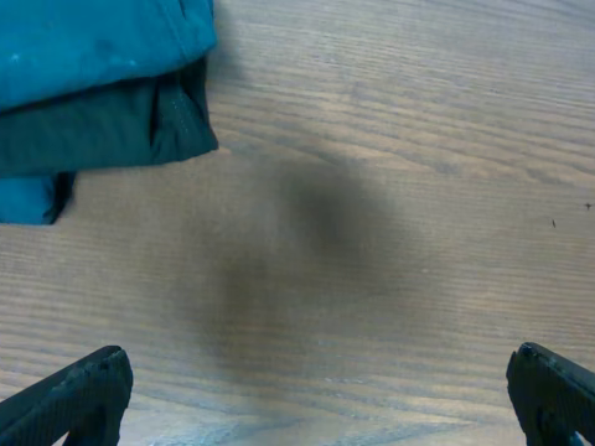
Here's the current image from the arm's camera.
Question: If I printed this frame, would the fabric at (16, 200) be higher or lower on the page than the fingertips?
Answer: Higher

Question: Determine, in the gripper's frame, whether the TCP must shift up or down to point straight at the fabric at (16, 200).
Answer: Down

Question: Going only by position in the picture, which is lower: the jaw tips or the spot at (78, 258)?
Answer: The jaw tips

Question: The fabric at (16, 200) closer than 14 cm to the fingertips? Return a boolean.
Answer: False

